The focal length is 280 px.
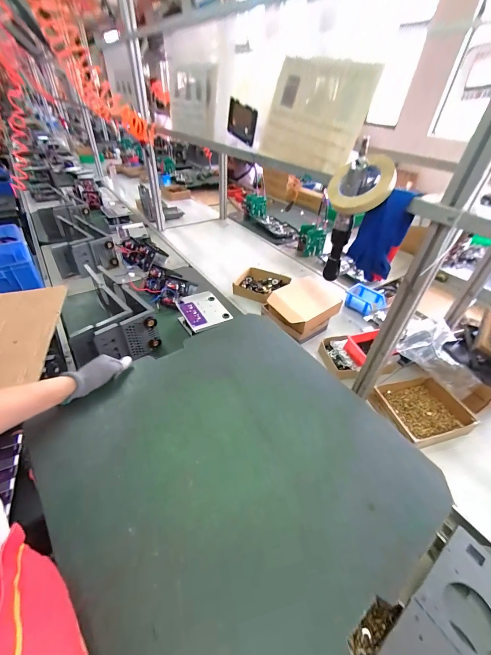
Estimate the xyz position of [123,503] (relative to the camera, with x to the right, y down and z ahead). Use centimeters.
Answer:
(-19.2, 27.8, 43.5)

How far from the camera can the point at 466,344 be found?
87.1 cm

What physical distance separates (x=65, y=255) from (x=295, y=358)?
1129mm

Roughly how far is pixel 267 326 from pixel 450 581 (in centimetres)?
62.4

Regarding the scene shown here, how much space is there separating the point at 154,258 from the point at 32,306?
64.3cm

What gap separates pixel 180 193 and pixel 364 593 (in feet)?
8.366

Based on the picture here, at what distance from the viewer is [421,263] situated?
0.515 meters

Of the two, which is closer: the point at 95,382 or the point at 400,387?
the point at 95,382

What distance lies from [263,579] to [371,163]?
721 millimetres

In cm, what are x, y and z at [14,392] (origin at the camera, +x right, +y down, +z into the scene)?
(-36.6, 10.3, 43.8)

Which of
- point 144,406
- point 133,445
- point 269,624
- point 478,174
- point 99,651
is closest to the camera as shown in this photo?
point 99,651

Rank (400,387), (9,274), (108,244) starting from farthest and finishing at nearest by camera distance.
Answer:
(108,244)
(9,274)
(400,387)

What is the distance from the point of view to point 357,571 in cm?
41.0

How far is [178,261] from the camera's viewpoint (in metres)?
1.428

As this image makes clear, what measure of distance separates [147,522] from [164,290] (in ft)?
2.694

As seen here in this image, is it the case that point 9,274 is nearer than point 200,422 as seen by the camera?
No

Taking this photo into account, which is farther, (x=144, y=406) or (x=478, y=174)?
(x=144, y=406)

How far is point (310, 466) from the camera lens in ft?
1.802

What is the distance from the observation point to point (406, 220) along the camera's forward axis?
511 mm

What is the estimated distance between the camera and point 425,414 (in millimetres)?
775

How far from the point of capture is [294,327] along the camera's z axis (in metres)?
0.932

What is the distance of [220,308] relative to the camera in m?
1.026

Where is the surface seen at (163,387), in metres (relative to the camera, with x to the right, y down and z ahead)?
(-0.182, 0.132, 0.609)
